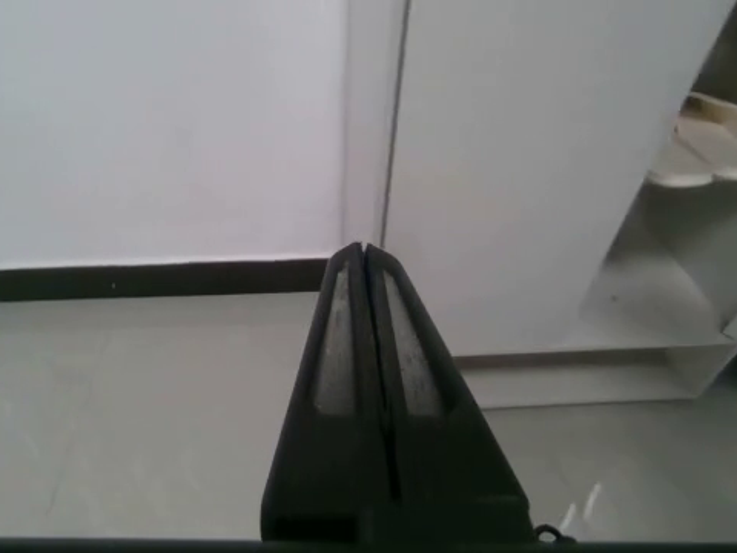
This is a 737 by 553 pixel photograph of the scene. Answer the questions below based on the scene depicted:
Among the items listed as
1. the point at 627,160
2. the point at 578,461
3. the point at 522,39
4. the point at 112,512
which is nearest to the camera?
the point at 522,39

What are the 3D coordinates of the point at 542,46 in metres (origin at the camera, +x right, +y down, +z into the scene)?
(0.111, -0.148, 0.336)

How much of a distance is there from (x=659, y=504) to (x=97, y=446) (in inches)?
25.11

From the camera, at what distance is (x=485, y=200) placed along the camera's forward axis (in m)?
0.412

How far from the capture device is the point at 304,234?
673 millimetres

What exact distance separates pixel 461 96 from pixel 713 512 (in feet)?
1.800

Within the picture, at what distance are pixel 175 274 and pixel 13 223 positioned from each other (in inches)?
8.23

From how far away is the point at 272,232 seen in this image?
0.662 m

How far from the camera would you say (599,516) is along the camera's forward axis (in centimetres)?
56.0

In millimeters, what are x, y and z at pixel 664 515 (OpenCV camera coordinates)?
(321, 261, 571)

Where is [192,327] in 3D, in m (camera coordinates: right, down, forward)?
(-0.242, 0.070, 0.664)

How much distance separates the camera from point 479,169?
390 millimetres

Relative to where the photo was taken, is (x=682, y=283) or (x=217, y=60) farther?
(x=682, y=283)

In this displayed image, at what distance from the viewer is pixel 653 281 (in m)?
0.622

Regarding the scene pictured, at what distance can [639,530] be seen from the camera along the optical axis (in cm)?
55.4

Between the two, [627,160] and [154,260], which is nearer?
[627,160]

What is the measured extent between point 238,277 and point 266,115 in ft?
0.767

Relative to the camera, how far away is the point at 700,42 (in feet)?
1.157

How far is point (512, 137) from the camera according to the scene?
14.83 inches

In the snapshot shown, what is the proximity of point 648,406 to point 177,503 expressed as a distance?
59.0 centimetres

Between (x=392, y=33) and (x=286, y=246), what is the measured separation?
40.7cm

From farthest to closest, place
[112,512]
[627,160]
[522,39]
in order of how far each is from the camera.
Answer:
[112,512] → [627,160] → [522,39]

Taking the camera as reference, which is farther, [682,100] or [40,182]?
[40,182]
